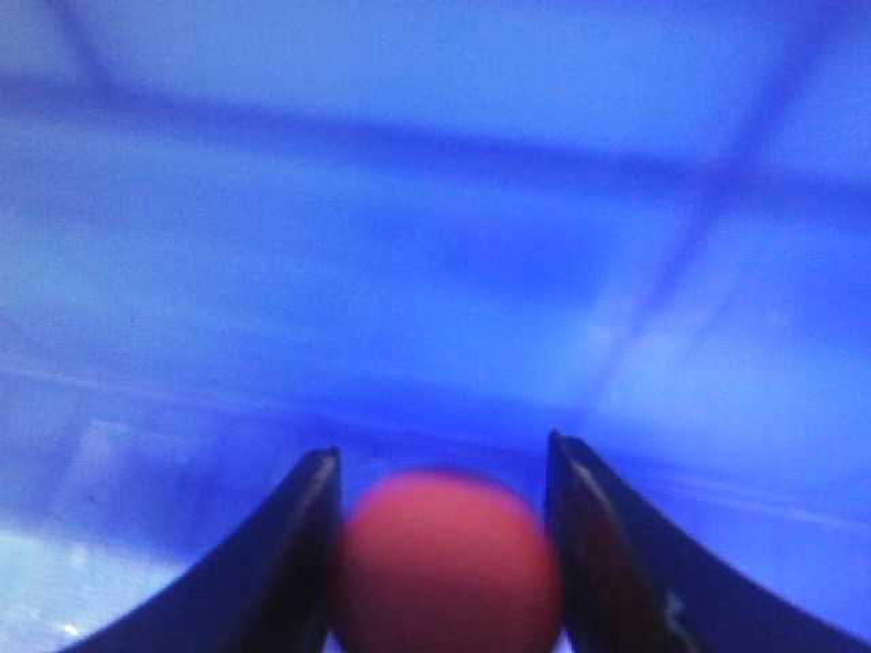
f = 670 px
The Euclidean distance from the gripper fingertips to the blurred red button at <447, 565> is 0.8 inches.
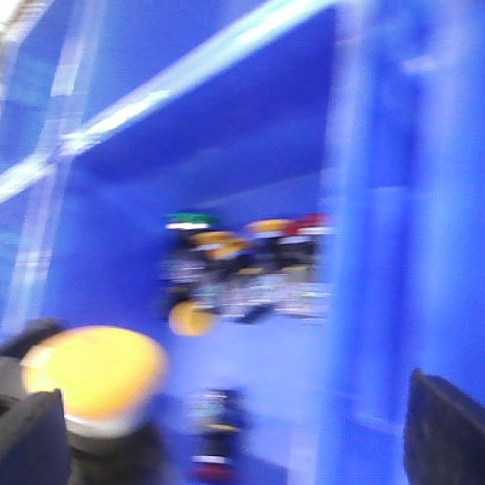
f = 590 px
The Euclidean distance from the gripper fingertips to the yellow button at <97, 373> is 3.6 inches.
